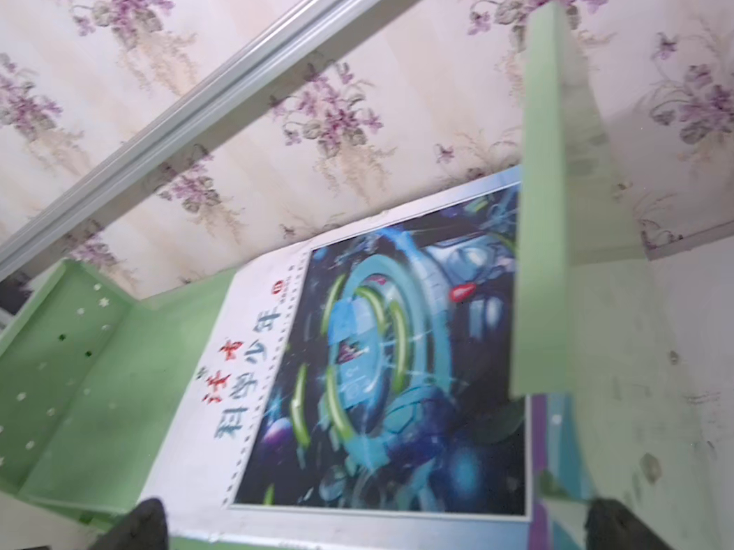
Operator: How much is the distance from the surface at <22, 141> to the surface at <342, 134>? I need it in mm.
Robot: 416 millimeters
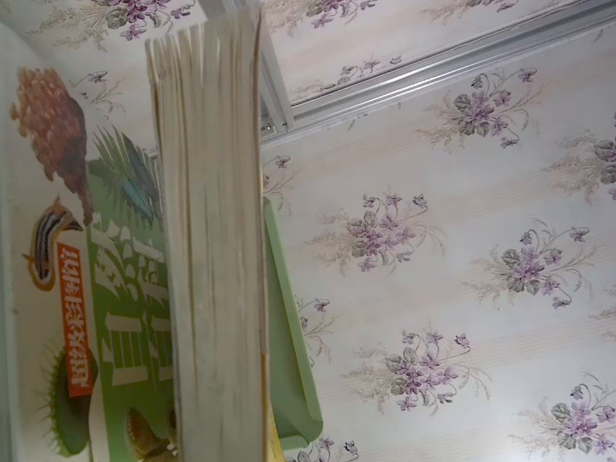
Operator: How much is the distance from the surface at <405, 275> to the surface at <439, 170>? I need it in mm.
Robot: 163 millimeters
